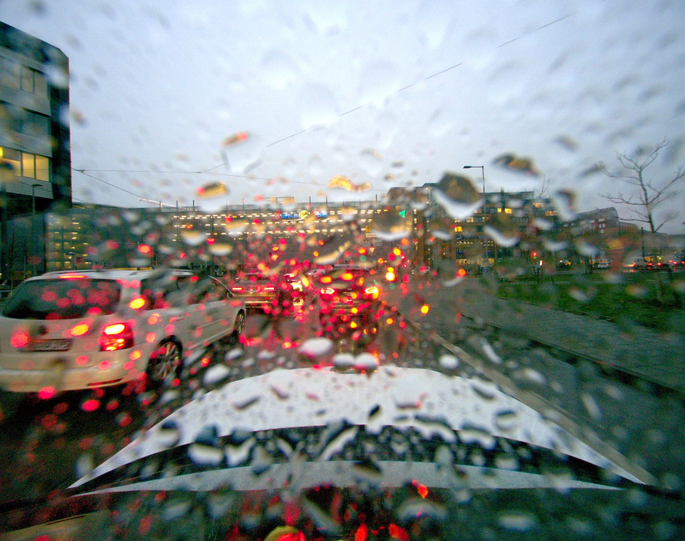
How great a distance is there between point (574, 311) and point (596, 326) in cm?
188

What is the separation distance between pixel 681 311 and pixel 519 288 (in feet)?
31.2

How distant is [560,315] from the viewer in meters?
7.09

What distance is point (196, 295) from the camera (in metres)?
4.62

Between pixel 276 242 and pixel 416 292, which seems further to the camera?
pixel 276 242

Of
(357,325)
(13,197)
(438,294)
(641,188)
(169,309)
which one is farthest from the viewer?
(13,197)

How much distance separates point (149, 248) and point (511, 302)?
150 ft

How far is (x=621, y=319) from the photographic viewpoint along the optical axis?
242 inches

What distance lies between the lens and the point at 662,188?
7519mm

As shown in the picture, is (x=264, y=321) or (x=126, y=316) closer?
(x=126, y=316)

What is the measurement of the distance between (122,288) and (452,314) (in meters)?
8.44

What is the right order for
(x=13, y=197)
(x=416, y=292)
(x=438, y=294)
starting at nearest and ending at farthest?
(x=438, y=294) < (x=416, y=292) < (x=13, y=197)

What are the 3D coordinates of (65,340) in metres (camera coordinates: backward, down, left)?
(-2.96, 0.81, 3.25)

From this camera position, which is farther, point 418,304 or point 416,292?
point 416,292

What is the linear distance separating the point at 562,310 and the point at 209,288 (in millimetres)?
9447

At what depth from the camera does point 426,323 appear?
7490 millimetres

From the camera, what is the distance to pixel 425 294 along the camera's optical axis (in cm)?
1367

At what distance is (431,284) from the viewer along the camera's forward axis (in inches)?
816

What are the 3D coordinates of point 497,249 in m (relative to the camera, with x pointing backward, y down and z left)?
(-16.72, -1.28, -9.82)

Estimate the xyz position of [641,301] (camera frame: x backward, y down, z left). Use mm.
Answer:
(-7997, 1003, -9175)

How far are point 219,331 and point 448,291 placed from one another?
12.6 metres

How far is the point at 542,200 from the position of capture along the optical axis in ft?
48.1

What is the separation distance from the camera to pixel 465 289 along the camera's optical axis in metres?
15.3
